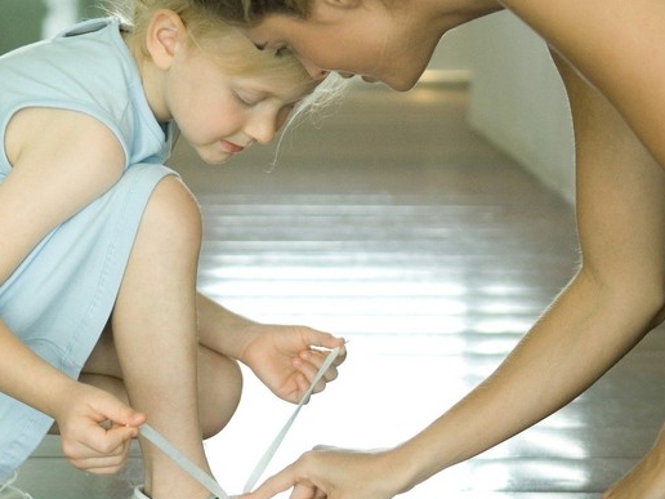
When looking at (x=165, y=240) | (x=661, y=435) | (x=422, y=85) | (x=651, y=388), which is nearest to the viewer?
(x=661, y=435)

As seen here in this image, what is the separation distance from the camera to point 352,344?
230 centimetres

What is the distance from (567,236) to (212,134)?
2.09 metres

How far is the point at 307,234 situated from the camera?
11.0 feet

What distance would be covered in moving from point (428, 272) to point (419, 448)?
1734 millimetres

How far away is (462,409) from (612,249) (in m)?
0.18

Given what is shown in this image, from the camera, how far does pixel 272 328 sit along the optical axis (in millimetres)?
1452

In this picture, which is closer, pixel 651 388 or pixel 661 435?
pixel 661 435

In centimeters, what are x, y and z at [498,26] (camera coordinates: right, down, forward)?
(59, -80, 544)

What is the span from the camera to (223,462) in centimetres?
170

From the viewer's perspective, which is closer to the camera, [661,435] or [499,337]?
[661,435]

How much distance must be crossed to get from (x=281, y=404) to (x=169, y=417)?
66 cm

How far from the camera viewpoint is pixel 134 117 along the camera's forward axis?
1380 millimetres

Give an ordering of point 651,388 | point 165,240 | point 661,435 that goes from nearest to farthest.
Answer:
1. point 661,435
2. point 165,240
3. point 651,388

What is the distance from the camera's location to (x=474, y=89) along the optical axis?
5.88 meters

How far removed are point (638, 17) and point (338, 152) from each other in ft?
13.1

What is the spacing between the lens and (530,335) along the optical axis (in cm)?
124

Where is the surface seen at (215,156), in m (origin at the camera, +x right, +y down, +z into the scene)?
(-0.11, -0.09, 1.39)

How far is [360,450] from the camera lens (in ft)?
4.13

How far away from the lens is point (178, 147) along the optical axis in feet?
17.9

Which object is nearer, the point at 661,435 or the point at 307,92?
the point at 661,435

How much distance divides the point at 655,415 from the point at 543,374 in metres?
0.74

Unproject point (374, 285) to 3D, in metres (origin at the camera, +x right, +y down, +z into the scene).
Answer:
(0.08, 0.07, 2.79)
